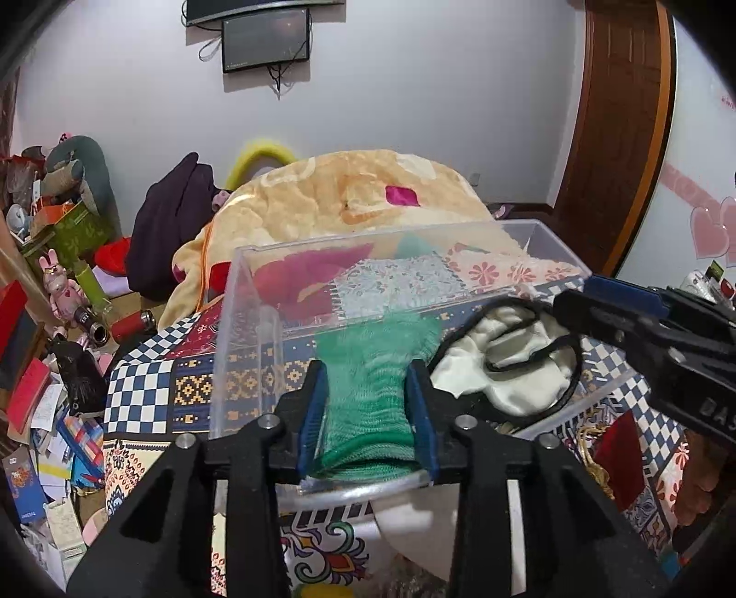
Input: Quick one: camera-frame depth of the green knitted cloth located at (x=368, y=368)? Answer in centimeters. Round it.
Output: Around 13 cm.
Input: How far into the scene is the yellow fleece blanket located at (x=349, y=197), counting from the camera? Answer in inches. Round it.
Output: Estimated at 25 in.
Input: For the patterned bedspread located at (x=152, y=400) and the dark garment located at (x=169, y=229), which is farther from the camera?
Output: The dark garment is further.
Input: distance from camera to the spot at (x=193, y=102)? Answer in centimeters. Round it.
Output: I'd estimate 91 cm.
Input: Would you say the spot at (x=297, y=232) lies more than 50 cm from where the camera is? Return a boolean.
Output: true
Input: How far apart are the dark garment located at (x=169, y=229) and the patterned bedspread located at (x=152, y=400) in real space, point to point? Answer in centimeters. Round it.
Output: 55 cm
